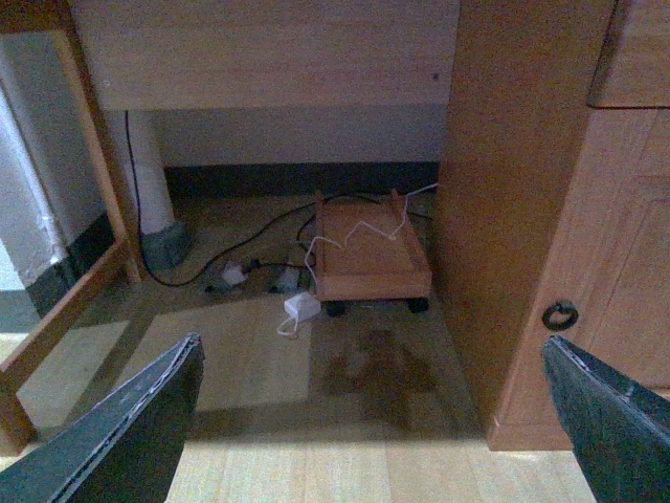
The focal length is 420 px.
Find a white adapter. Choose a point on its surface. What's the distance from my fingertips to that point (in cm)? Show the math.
Where the fingertips would meet: pixel (368, 350), depth: about 10.0 cm
White adapter: pixel (300, 306), depth: about 94.7 cm
Forward = object depth - fingertip depth = 94.7 - 10.0 = 84.7 cm
Right of the fingertips: about -8.6 cm
Down from the fingertips: about 9.1 cm
Total distance = sqrt(forward^2 + right^2 + down^2) = sqrt(84.7^2 + (-8.6)^2 + 9.1^2) = 85.6 cm
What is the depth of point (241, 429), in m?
0.709
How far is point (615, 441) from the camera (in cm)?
7.8
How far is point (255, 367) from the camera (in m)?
0.833
